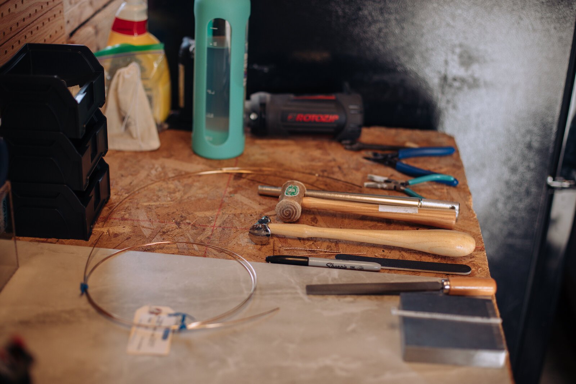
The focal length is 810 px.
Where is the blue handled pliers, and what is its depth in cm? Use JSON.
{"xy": [409, 153], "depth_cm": 126.5}
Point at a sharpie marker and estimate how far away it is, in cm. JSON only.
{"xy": [324, 263], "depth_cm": 95.9}
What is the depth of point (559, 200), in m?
1.456
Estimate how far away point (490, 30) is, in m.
1.363
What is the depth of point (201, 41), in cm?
116.3
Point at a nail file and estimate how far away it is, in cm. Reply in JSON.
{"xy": [411, 265], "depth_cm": 96.8}
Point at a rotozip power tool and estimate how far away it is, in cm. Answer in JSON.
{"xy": [306, 115], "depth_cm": 129.0}
